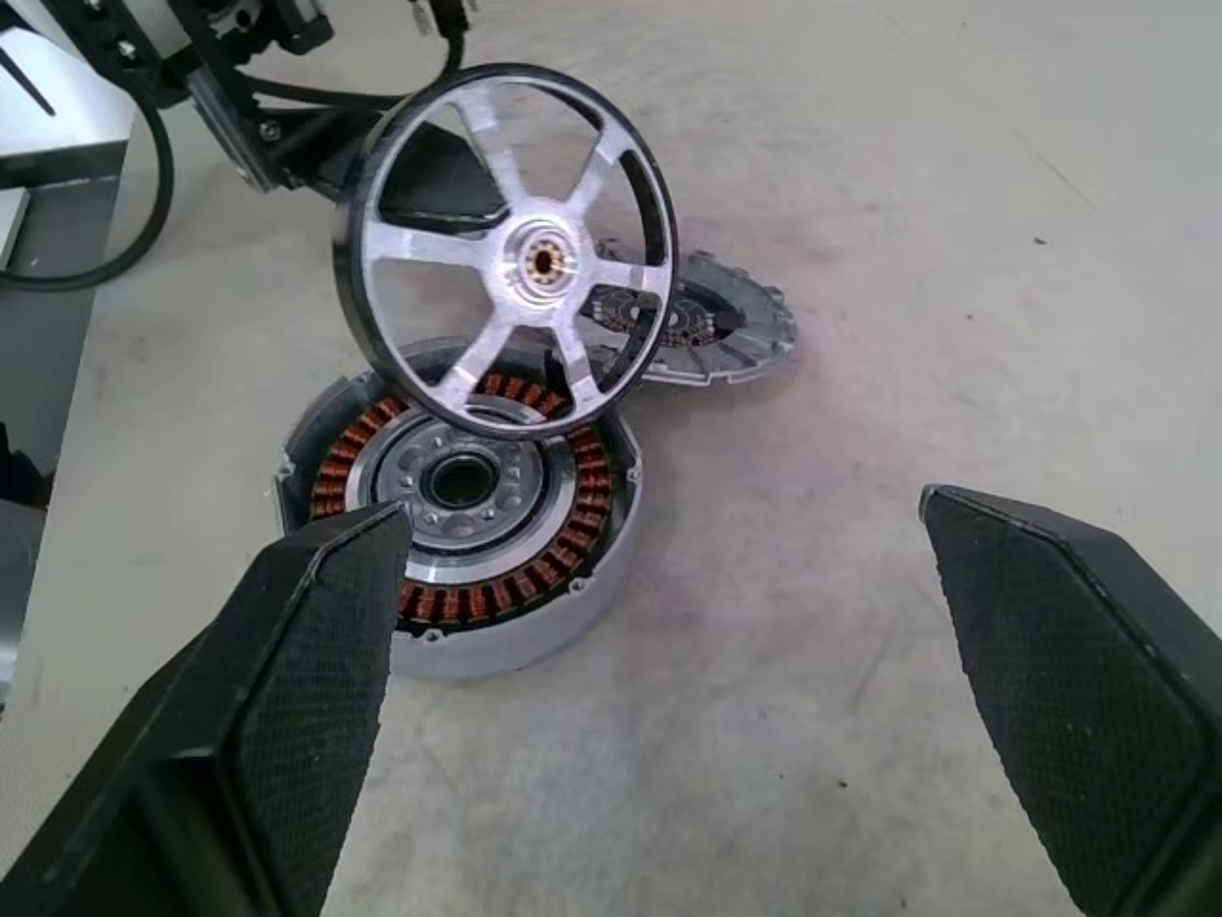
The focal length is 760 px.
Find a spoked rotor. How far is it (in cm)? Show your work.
Position in the image: (505, 249)
Edges: (505, 65), (505, 438)
Apparent size = 438 - 65 = 373 px
Real size: about 8.1 cm
Depth = focal length * real size / apparent size = 760 * 8.1 / 373 = 16.5 cm
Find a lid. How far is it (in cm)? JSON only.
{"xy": [716, 337], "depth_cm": 23.2}
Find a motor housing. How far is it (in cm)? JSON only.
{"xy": [459, 505], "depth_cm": 19.1}
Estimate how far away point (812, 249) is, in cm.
27.8
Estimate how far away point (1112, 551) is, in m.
0.07
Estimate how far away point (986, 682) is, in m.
0.09
